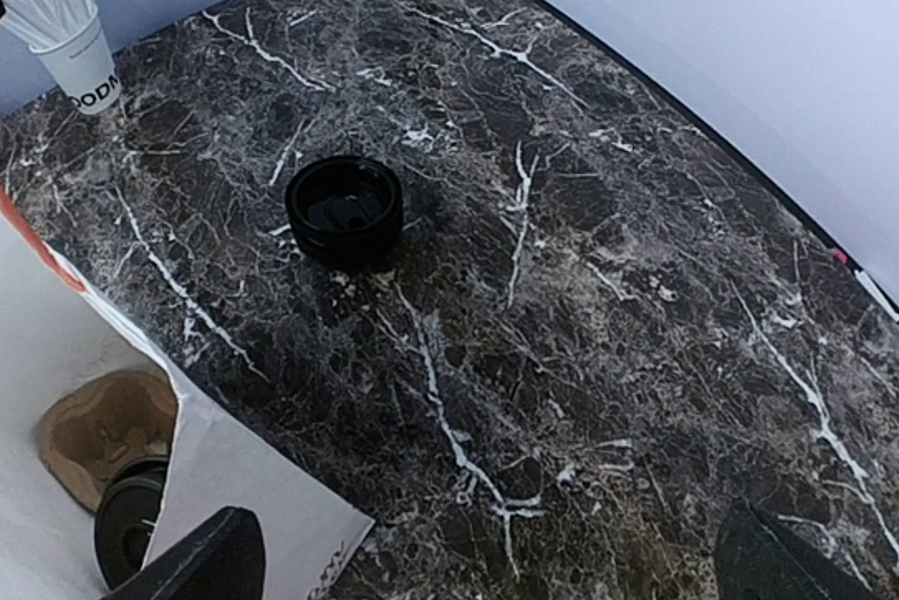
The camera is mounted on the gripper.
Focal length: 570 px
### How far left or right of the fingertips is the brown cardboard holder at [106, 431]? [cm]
26.0cm to the left.

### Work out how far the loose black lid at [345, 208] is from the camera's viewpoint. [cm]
43.2cm.

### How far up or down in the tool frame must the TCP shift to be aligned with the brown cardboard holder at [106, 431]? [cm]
15.4cm down.

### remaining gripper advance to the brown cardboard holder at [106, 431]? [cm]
16.9cm.

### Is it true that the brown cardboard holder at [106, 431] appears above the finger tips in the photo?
Yes.

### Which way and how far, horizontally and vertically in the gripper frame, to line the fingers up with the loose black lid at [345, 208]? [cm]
11.3cm to the left, 6.4cm down.

